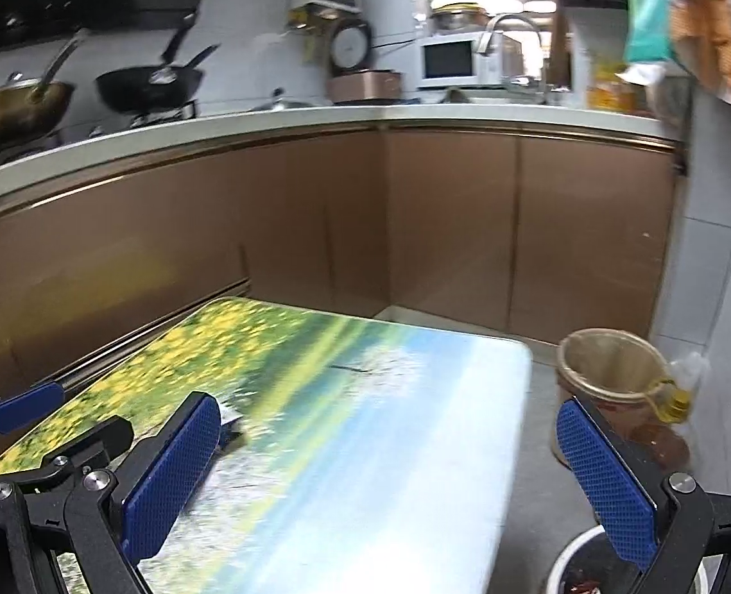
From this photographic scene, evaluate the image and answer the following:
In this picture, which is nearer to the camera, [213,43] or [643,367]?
[643,367]

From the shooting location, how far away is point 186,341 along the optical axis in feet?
2.04

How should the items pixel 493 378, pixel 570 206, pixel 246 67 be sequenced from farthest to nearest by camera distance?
pixel 246 67
pixel 570 206
pixel 493 378

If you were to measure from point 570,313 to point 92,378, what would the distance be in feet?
4.08

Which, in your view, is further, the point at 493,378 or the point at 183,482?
the point at 493,378

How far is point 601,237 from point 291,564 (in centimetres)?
105.5

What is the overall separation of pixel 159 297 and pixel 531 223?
3.221 ft

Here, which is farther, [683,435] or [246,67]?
[246,67]

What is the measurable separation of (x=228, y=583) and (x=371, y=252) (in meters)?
1.15

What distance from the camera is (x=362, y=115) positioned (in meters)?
1.11

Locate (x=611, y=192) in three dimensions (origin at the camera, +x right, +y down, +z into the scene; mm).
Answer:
(653, -276, 882)

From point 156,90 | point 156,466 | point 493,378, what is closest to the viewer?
point 156,466

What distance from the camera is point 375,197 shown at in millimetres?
1283

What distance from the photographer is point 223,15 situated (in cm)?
117.6

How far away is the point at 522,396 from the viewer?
441mm

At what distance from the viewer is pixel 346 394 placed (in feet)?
1.58

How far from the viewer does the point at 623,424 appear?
66.8 centimetres

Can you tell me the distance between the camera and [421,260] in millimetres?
1342

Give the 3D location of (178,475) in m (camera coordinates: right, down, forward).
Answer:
(-0.047, 0.045, 0.084)

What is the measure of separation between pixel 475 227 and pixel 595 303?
0.43 m

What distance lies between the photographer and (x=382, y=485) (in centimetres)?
35.0

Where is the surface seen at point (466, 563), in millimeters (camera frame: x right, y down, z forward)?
(78, 218, 262)

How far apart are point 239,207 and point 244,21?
1.00 meters
